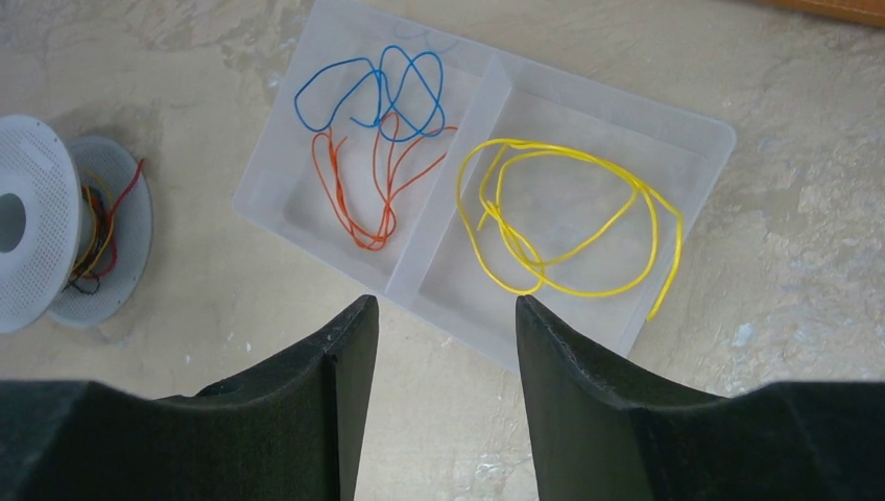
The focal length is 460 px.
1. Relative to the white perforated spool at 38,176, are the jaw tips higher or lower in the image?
lower
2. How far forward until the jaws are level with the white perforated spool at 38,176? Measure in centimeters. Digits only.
22.2
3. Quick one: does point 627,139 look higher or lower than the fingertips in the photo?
higher
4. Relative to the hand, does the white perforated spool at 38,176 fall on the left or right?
left
